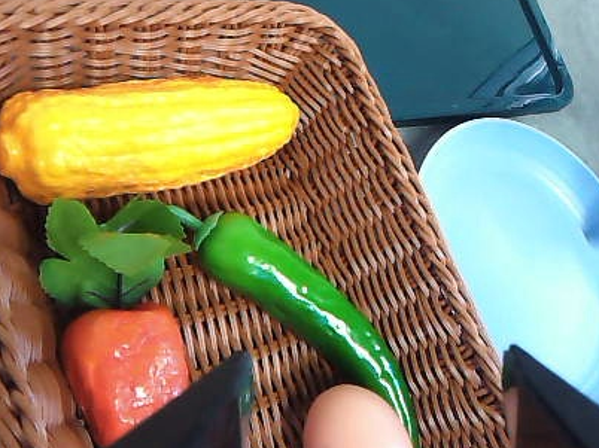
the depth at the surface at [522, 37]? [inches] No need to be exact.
~20 in
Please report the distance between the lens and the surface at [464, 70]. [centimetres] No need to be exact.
~47 cm
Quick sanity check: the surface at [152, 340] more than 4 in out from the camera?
Yes
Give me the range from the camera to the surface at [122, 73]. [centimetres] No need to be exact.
~31 cm
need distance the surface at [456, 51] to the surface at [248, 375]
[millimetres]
~403 mm
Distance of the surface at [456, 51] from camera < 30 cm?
No
